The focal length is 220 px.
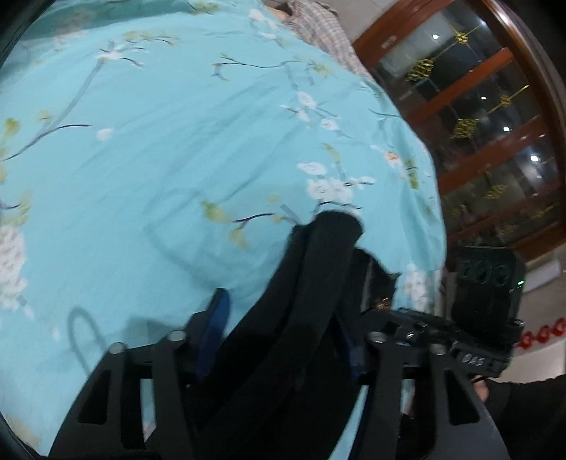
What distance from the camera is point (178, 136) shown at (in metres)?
0.124

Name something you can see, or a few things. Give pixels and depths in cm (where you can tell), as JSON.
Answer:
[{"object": "turquoise floral sheet", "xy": [170, 149], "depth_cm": 11.9}, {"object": "black pants", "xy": [311, 283]}, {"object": "wooden glass-fronted cabinet", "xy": [488, 117]}]

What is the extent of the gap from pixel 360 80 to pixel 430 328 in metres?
0.458

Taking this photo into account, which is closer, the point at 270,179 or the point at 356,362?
the point at 356,362

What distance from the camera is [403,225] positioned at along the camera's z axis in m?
0.219

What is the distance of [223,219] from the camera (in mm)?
126

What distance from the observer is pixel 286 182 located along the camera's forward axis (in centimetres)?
15.7

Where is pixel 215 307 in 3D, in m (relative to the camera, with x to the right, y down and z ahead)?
(-0.029, 0.032, 0.094)

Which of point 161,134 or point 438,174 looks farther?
point 438,174

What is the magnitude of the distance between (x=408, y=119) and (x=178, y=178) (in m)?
2.310

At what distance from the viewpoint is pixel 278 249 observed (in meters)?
0.137

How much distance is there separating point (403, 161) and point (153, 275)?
0.335m

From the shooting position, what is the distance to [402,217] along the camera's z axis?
0.221m

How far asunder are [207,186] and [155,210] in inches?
1.40

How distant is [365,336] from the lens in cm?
7.6

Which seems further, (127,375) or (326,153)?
(326,153)

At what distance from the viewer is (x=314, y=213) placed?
0.160 m

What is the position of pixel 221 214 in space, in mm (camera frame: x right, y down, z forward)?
(-34, -14, 126)
